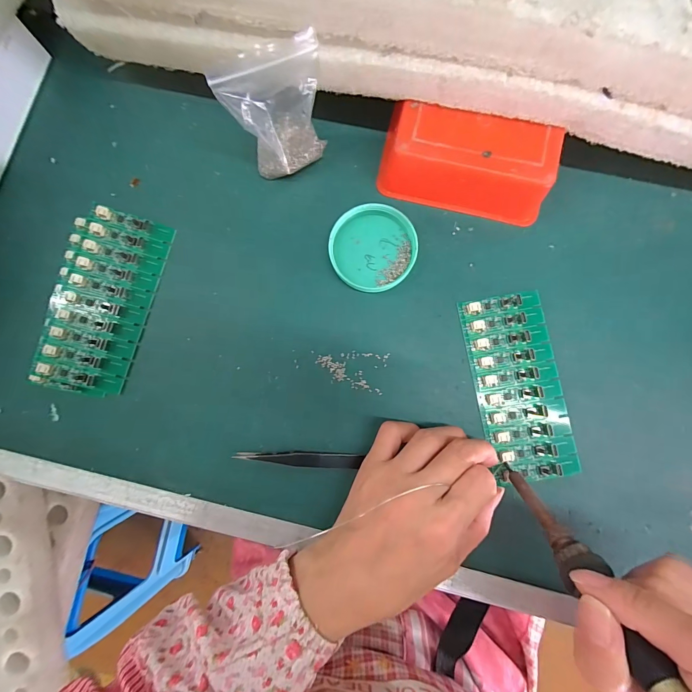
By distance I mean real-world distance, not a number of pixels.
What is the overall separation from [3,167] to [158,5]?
0.19m

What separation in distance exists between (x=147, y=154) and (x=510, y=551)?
1.404 ft

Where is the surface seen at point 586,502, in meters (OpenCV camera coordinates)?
(0.176, 0.114, 0.238)

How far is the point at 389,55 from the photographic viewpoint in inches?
8.05

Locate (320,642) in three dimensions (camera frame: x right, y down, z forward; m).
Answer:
(-0.015, 0.172, 0.188)

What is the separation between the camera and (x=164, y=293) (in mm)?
263

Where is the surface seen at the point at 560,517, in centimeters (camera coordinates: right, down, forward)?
(15.6, 12.5, 23.6)

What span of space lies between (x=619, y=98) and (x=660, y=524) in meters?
0.29

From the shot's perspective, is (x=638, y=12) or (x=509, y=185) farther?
(x=509, y=185)

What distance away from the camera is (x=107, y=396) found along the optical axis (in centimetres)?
25.2

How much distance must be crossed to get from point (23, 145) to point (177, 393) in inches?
9.97

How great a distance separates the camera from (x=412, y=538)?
179mm

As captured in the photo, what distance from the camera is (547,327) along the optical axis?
0.824 ft

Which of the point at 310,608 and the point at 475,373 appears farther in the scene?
the point at 475,373

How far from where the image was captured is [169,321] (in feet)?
0.85

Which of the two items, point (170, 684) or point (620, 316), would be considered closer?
point (170, 684)

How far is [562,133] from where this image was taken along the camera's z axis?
0.738ft

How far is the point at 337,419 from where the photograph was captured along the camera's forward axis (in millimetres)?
248

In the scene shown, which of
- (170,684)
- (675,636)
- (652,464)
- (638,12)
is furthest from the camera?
(652,464)

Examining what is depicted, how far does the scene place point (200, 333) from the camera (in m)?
0.26

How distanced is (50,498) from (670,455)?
2.218 feet

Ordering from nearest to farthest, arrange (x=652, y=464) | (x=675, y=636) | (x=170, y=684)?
(x=675, y=636), (x=170, y=684), (x=652, y=464)

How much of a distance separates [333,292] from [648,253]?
0.25 m
